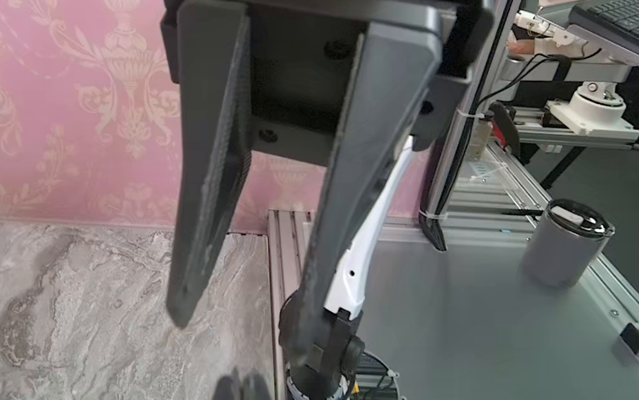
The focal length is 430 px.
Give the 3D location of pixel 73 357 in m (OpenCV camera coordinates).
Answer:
(-0.317, 0.189, 0.531)

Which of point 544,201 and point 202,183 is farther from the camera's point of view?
point 544,201

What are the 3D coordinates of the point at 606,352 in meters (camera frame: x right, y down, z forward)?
(0.387, 0.192, 0.708)

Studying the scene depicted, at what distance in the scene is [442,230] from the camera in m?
0.86

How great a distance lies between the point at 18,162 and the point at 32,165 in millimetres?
24

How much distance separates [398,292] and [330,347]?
0.28 m

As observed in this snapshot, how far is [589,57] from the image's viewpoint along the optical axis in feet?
2.31

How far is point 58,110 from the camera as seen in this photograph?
646mm

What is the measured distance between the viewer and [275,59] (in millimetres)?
132

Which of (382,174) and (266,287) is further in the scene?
(266,287)

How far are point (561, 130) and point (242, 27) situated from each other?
4.108ft

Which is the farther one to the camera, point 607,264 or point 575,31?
point 607,264

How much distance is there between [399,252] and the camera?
78.9 centimetres

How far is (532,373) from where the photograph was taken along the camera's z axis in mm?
656

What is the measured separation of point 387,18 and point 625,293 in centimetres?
84.7

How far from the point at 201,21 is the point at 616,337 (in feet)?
2.62

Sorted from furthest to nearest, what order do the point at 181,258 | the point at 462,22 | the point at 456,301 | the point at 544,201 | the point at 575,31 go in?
the point at 544,201
the point at 456,301
the point at 575,31
the point at 462,22
the point at 181,258

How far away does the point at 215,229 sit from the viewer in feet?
0.42

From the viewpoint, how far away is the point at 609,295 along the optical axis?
2.619ft

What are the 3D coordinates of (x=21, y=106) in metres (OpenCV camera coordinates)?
(-0.494, -0.143, 0.632)

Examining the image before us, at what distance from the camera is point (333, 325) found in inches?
18.08

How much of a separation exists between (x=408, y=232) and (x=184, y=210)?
75.7cm

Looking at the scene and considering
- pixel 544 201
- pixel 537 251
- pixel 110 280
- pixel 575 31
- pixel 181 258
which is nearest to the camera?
pixel 181 258
